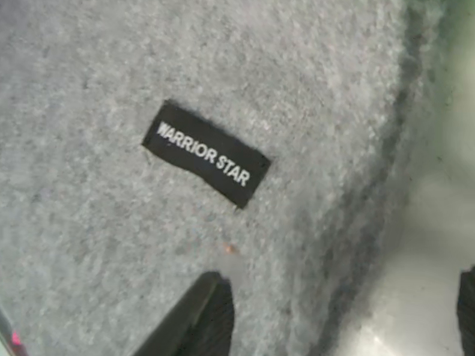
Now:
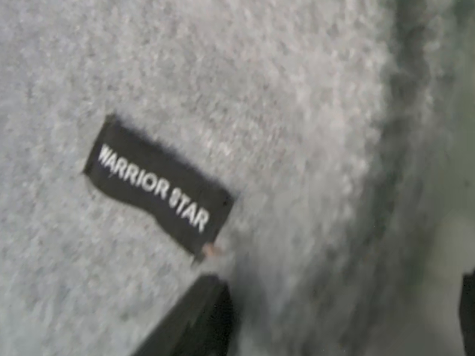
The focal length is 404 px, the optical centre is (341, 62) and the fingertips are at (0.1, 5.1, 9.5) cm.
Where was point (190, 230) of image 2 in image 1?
[234, 186]
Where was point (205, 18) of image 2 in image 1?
[257, 28]
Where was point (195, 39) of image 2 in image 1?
[246, 43]
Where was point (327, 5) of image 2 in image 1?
[364, 17]
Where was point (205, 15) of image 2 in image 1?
[257, 26]
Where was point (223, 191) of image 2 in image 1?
[261, 156]
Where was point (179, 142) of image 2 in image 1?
[228, 120]
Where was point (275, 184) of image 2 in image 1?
[305, 149]
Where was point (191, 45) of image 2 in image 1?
[242, 47]
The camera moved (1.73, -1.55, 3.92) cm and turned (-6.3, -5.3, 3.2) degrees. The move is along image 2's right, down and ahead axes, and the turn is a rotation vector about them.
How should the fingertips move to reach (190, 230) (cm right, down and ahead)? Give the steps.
Same point in image 1: (234, 186)
Lens distortion: small
With the camera's turn undone = (234, 186) rotated by (6.3, 5.3, -3.2) degrees = (281, 141)
Disparity in x = 281 - 190 = 91 px
Pixels from centre = 281 - 341 = -60 px
Depth = (focal length * move right - pixels from centre * move ahead) / disparity = (404 * 1.73 - (-60) * 3.92) / 91 = (698.92 - (-235.2)) / 91 = 934.12 / 91 = 10.3 cm
Right of the camera: about -3.9 cm
Down from the camera: about 4.0 cm
Offset = (right, down, depth) - fingertips = (-3.9, 4.0, 10.3) - (0.1, 5.1, 9.5) = (-4.0, -1.1, 0.8) cm
Would the fingertips close on that exact spot? maybe
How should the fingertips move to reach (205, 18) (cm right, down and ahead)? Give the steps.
Same point in image 1: (257, 28)
Lens distortion: small
With the camera's turn undone = (257, 28) rotated by (6.3, 5.3, -3.2) degrees = (291, -13)
Disparity in x = 291 - 205 = 86 px
Pixels from centre = 291 - 341 = -50 px
Depth = (focal length * move right - pixels from centre * move ahead) / disparity = (404 * 1.73 - (-50) * 3.92) / 86 = (698.92 - (-196)) / 86 = 894.92 / 86 = 10.4 cm
Right of the camera = (x - centre x) * depth / focal length = (205 - 341) * 10.4 / 404 = -3.5 cm
Down from the camera = (y - centre y) * depth / focal length = (18 - 62) * 10.4 / 404 = -1.1 cm
Offset = (right, down, depth) - fingertips = (-3.5, -1.1, 10.4) - (0.1, 5.1, 9.5) = (-3.6, -6.2, 0.9) cm
Would the fingertips close on that exact spot? no
